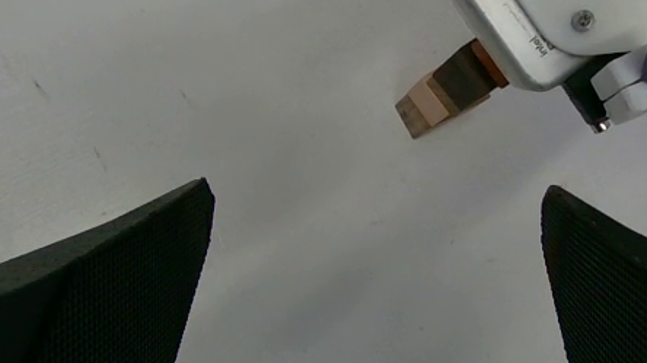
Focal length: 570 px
gap between jaw tips and the tower at (442, 98)?
(A) 0.10 m
(B) 0.22 m
(C) 0.15 m
(B)
